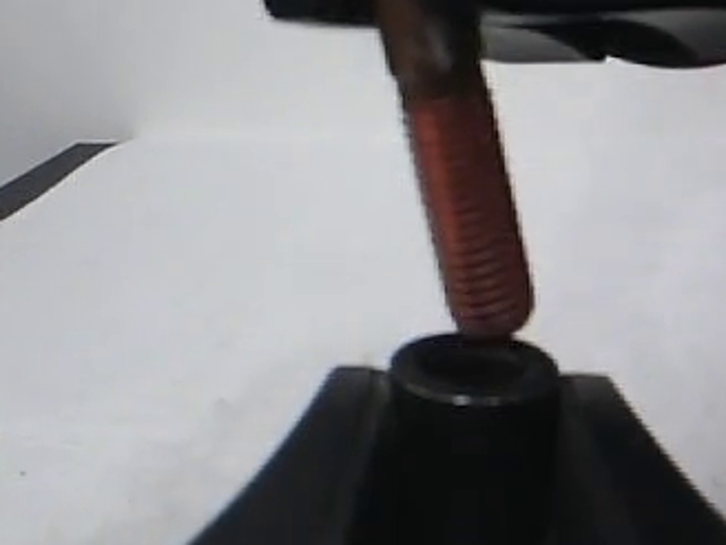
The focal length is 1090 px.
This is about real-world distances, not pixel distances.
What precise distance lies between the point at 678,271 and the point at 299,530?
511 mm

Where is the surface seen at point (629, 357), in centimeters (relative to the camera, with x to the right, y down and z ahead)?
(12.2, 3.9, 50.0)

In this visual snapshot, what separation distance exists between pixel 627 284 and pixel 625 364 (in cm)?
7.6

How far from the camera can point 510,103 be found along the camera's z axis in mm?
782

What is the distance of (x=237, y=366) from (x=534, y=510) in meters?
0.453

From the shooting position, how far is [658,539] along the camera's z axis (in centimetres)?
8.4

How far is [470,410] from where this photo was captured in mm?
105

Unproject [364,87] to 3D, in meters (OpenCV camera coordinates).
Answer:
(0.000, -0.141, 0.825)

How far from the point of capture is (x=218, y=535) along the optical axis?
0.282 feet

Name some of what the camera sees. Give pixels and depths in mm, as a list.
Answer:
- copper-coloured bolt (457,196): 110 mm

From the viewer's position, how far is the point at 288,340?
0.570 m

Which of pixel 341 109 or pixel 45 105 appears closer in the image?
pixel 341 109

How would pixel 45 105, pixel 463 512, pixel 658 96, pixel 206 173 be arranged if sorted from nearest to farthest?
pixel 463 512 < pixel 658 96 < pixel 206 173 < pixel 45 105

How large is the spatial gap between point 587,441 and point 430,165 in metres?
0.031

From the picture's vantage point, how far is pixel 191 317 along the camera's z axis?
2.007 ft

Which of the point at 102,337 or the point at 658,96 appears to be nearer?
the point at 102,337

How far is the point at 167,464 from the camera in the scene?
1.605 ft

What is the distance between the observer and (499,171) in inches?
4.34
